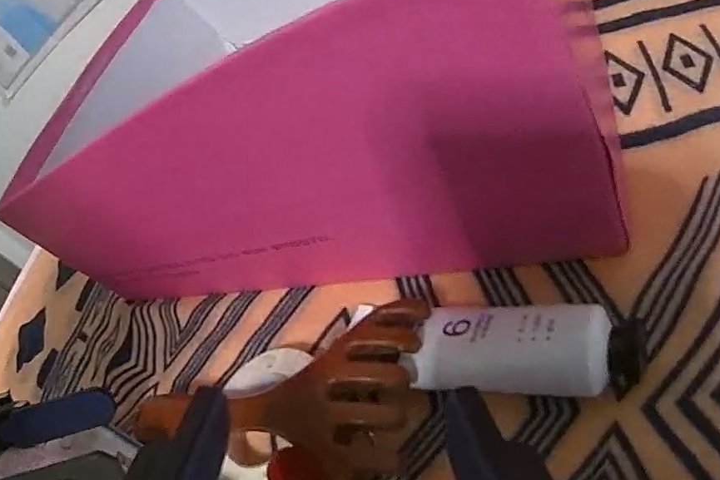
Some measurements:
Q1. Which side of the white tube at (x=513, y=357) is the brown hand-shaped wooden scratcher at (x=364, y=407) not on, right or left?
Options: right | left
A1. right

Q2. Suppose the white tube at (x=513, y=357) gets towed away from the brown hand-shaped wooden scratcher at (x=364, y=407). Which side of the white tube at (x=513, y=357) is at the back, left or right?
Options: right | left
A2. left

